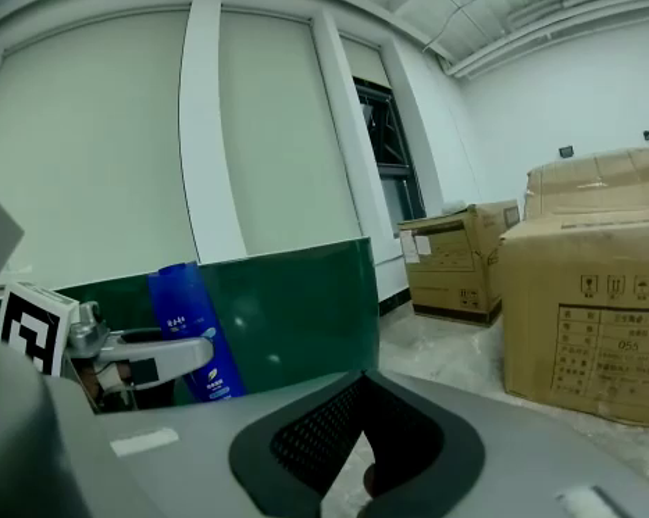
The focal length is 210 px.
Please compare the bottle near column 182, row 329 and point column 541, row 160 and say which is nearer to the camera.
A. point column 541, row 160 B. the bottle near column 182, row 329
B.

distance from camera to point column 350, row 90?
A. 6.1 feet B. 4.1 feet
B.

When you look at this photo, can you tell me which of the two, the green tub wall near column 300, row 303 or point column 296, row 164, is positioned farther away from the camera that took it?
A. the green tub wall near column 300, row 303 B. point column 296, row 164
B.

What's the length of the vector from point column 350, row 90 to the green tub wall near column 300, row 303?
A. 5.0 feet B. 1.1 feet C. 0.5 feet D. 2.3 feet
A.

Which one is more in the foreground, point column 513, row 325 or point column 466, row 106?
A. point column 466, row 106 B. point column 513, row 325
B.

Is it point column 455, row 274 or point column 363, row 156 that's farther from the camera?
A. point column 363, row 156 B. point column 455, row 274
A.

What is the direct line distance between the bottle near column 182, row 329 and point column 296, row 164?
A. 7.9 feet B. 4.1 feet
B.

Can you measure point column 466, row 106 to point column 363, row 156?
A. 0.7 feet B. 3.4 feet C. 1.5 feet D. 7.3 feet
D.

